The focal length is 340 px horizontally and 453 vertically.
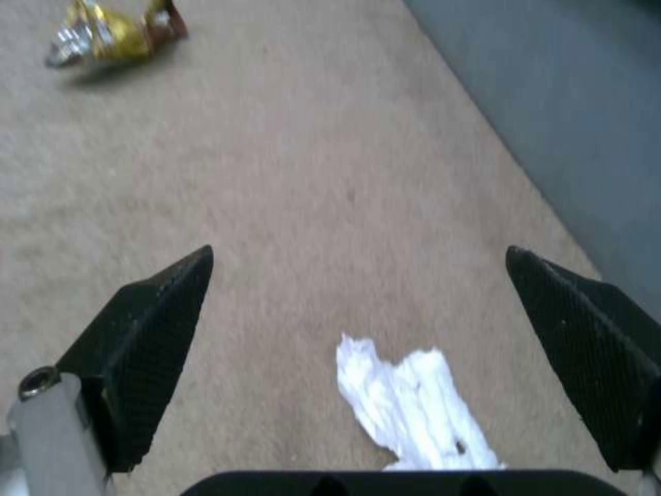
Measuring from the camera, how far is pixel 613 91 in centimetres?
28.0

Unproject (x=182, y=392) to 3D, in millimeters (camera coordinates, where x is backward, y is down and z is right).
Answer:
(-235, 77, -105)

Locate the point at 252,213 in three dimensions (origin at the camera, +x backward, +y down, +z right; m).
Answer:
(-0.330, -0.025, -0.078)

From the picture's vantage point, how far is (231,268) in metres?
0.294

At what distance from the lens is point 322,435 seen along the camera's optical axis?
0.236 m

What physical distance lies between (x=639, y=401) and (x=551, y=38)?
355 millimetres

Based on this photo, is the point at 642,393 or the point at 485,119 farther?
the point at 485,119

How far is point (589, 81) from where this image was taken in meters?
0.300

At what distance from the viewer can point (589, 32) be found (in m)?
0.297

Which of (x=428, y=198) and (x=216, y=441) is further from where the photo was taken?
(x=428, y=198)

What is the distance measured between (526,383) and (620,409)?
222mm

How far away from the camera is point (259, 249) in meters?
0.308

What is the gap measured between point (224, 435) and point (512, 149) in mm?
380

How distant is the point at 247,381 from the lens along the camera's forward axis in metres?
0.246

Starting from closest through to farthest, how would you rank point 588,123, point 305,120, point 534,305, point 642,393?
point 642,393 → point 534,305 → point 588,123 → point 305,120

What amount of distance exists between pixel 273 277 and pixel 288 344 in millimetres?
51

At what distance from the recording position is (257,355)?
10.13 inches

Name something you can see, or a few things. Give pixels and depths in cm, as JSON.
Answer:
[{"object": "yellow snack wrapper", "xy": [113, 34], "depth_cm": 39.2}, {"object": "floor", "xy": [310, 172], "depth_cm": 36.6}, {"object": "crumpled white tissue", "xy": [413, 406], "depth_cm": 24.7}]
